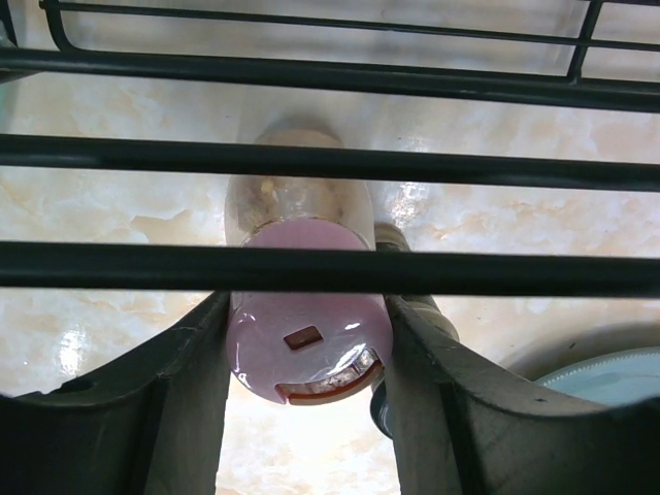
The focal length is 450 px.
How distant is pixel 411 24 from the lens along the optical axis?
0.19m

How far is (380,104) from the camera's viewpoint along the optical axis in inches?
8.10

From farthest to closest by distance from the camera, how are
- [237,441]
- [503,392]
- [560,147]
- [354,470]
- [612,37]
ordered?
[354,470]
[237,441]
[560,147]
[612,37]
[503,392]

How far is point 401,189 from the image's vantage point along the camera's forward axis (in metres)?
0.23

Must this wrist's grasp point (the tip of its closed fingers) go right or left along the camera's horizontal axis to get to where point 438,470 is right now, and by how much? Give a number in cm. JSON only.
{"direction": "right", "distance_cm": 2.9}

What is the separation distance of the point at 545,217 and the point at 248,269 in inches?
9.19

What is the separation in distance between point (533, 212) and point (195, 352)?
20.7 centimetres

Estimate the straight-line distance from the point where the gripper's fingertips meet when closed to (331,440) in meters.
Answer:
0.21

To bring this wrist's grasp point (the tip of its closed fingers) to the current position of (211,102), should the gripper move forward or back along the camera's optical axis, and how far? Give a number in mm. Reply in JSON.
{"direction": "forward", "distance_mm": 48}

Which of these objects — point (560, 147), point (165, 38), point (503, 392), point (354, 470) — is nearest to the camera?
point (503, 392)

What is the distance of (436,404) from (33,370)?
0.27 m

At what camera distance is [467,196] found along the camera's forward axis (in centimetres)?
23.4

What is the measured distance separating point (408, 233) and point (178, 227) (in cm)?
12.1

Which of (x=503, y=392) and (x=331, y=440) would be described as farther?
(x=331, y=440)

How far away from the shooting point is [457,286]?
0.05 m

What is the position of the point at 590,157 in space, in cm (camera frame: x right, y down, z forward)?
(13.1, -4.6, 23.1)

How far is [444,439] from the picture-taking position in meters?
0.08

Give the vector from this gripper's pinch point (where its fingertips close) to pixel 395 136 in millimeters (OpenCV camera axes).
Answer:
(39, -72, 65)

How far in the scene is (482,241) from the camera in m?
0.25

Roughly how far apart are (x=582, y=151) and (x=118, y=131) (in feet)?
0.74

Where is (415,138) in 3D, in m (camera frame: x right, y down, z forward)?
(0.040, -0.052, 0.216)

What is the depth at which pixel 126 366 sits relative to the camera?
3.27 inches

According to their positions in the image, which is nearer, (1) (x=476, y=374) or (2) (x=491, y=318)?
(1) (x=476, y=374)

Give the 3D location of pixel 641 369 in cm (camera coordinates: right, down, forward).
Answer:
(19.9, 7.8, 29.3)

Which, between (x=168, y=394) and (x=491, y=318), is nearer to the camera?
(x=168, y=394)

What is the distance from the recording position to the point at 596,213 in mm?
248

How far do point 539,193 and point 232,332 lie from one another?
0.616 feet
